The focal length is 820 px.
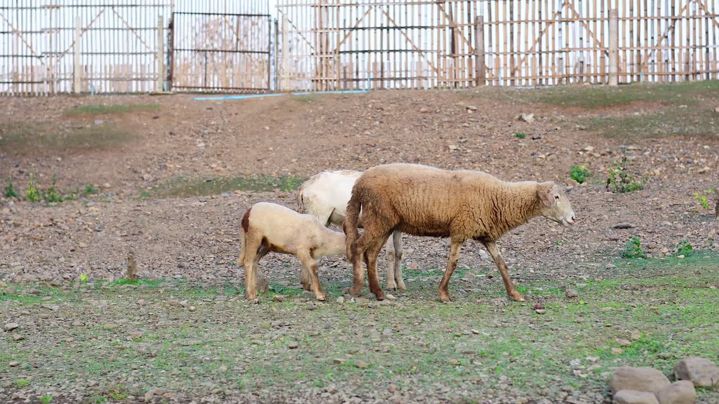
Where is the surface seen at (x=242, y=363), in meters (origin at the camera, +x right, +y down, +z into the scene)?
(-0.90, 1.25, 6.31)

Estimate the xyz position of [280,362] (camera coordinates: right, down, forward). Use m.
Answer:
(-0.61, 1.24, 6.31)

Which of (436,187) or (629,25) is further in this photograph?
(629,25)

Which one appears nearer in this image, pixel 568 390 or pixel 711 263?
pixel 568 390

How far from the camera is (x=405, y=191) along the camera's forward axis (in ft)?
28.4

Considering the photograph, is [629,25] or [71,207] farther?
[629,25]

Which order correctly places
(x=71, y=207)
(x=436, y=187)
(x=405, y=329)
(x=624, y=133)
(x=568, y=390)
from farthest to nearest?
(x=624, y=133), (x=71, y=207), (x=436, y=187), (x=405, y=329), (x=568, y=390)

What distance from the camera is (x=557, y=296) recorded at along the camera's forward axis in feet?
27.8

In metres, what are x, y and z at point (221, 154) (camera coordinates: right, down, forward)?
(-3.30, -1.14, 19.61)

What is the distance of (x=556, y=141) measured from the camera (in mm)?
18859

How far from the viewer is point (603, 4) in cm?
2300

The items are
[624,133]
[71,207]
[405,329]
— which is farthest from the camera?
[624,133]

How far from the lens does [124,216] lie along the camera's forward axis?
14352mm

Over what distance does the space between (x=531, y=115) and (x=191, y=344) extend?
15.0m

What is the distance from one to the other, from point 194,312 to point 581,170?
10547mm

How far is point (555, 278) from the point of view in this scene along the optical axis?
9719mm

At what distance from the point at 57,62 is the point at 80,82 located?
3.43 ft

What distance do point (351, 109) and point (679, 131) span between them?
8.19m

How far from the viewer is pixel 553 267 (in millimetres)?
10594

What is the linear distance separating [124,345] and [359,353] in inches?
80.7

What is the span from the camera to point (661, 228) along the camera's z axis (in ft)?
40.2

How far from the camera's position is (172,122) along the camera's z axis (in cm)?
2177

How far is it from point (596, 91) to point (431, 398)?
704 inches
